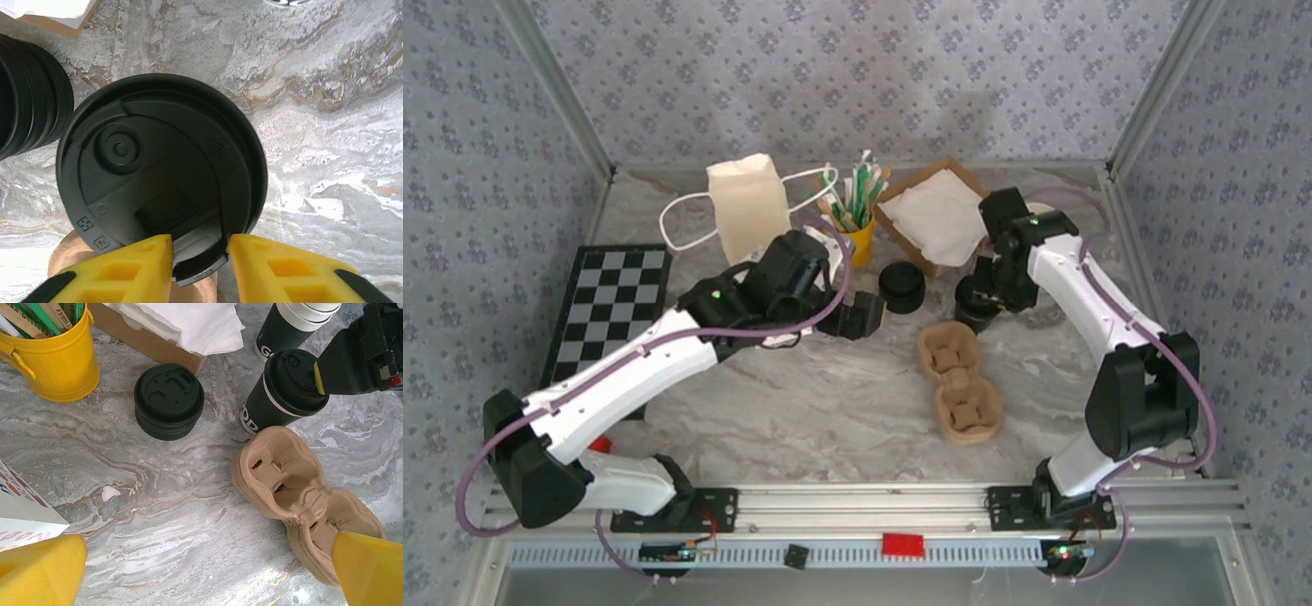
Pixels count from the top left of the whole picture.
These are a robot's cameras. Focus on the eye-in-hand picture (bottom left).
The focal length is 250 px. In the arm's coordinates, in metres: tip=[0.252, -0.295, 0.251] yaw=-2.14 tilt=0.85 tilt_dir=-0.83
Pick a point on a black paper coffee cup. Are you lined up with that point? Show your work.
Black paper coffee cup: at (263, 406)
Where the gripper would land, going straight down: (155, 548)
Offset right in the picture ≈ 0.117 m
Offset up in the picture ≈ 0.168 m
Picture right, in the arm's axes = (cos(yaw), sin(yaw)) = (cos(-2.14), sin(-2.14)) = (-0.539, -0.842)
Picture up, in the arm's axes = (-sin(yaw), cos(yaw)) = (0.842, -0.539)
Move = offset right × picture right + offset up × picture up = 0.117 × (-0.539, -0.842) + 0.168 × (0.842, -0.539) = (0.078, -0.189) m
Target = tip + move = (0.252, -0.295) + (0.078, -0.189) = (0.330, -0.484) m
Distance to move = √(0.078² + (-0.189)²) = 0.204 m
Lined up (within 0.02 m)? 0.204 ≥ 0.02, so no
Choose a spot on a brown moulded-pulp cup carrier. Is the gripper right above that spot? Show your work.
Brown moulded-pulp cup carrier: at (283, 473)
Where the gripper would land, going straight down: (155, 548)
Offset right in the picture ≈ 0.169 m
Offset up in the picture ≈ 0.100 m
Picture right, in the arm's axes = (cos(yaw), sin(yaw)) = (cos(-2.14), sin(-2.14)) = (-0.539, -0.842)
Picture up, in the arm's axes = (-sin(yaw), cos(yaw)) = (0.842, -0.539)
Move = offset right × picture right + offset up × picture up = 0.169 × (-0.539, -0.842) + 0.100 × (0.842, -0.539) = (-0.007, -0.196) m
Target = tip + move = (0.252, -0.295) + (-0.007, -0.196) = (0.245, -0.491) m
Distance to move = √((-0.007)² + (-0.196)²) = 0.196 m
Lined up (within 0.02 m)? 0.196 ≥ 0.02, so no
